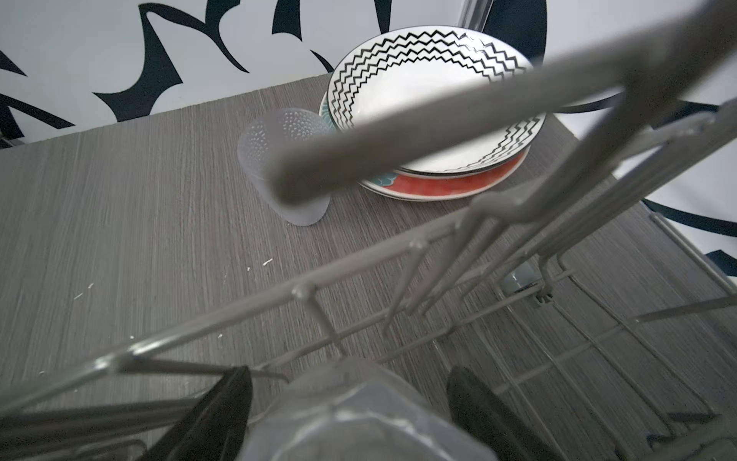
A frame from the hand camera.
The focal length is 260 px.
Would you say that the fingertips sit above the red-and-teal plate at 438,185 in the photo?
No.
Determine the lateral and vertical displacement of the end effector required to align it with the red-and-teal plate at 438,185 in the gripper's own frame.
2.5 in right; 1.1 in up.
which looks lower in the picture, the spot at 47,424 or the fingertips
The spot at 47,424.
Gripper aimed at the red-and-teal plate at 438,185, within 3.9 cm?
No.
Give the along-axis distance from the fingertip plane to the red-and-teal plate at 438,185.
About 5.3 in.
